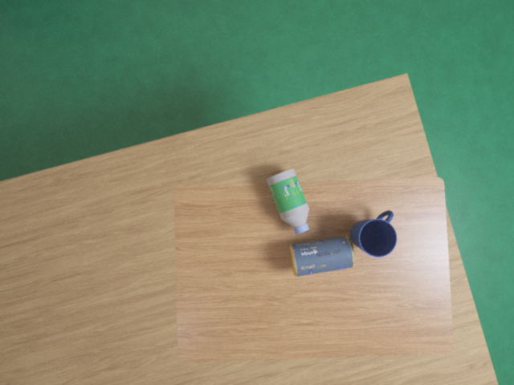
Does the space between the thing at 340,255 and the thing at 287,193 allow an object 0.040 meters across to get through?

nope

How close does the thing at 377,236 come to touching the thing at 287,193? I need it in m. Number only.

0.090

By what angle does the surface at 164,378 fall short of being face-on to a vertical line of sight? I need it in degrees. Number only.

0

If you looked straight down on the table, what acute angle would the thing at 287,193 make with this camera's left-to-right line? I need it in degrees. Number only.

69

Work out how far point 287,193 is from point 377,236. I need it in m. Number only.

0.223

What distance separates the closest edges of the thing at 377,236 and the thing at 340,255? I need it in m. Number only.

0.009

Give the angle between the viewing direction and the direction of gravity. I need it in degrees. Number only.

2

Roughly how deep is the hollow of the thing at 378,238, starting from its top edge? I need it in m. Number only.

0.080

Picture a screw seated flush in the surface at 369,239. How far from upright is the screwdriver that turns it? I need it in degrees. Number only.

0

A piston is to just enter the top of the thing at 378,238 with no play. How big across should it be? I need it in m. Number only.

0.069

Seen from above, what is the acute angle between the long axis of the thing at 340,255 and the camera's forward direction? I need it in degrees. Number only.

80

